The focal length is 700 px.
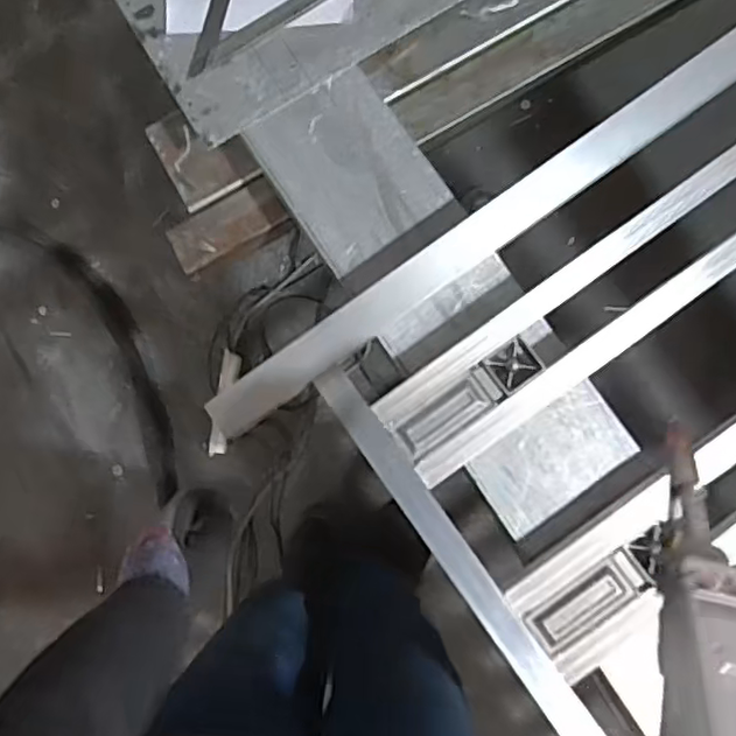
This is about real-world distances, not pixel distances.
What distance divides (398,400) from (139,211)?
88.2cm

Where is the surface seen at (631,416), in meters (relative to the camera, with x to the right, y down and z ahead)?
(0.426, 0.074, 1.219)

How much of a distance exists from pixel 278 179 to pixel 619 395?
0.760 m

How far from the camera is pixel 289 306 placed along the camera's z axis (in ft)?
4.426

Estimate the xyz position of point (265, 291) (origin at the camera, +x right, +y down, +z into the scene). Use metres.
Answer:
(-0.201, -0.152, 1.344)

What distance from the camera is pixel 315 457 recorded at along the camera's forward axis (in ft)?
4.399

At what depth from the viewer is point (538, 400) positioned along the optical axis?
69.8cm

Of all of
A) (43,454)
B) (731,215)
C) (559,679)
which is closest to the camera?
(559,679)

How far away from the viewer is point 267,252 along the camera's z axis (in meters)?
1.338

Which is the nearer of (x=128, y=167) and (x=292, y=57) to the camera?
(x=292, y=57)

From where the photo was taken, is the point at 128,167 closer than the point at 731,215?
No

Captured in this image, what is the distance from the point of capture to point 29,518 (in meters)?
1.323

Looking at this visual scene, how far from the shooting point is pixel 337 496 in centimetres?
134.8

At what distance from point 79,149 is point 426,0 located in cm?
88.1

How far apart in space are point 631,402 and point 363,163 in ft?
2.347

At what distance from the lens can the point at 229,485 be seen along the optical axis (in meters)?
1.302

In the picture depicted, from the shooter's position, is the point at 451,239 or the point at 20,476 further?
the point at 20,476

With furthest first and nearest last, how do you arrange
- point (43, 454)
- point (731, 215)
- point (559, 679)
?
point (43, 454)
point (731, 215)
point (559, 679)

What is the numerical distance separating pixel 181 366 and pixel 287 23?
75.3 cm

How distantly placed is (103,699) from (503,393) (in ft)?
1.397

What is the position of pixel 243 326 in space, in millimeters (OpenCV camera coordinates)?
(-244, -83, 1340)

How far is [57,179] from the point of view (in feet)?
4.364

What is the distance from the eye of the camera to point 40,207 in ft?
4.326
